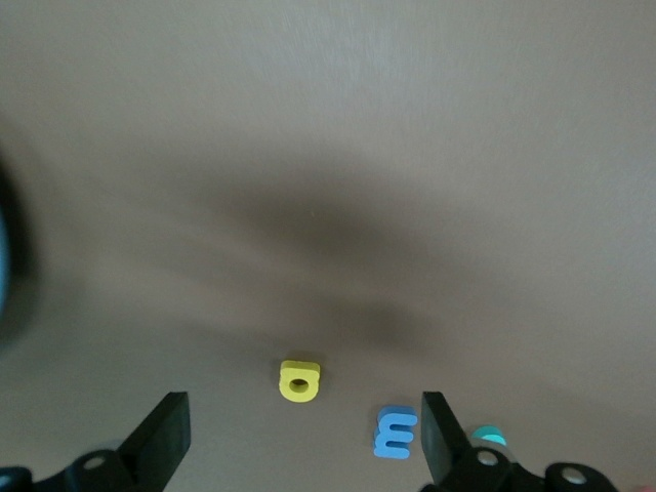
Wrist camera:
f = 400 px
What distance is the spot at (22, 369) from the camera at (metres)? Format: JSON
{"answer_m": 0.247}
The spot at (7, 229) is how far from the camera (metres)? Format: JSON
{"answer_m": 0.219}
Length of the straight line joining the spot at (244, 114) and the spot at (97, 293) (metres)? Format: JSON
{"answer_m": 0.136}
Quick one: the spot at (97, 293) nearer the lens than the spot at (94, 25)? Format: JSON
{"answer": false}
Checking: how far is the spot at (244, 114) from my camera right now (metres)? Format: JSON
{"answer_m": 0.202}
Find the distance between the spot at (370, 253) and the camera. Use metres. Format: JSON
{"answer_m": 0.226}
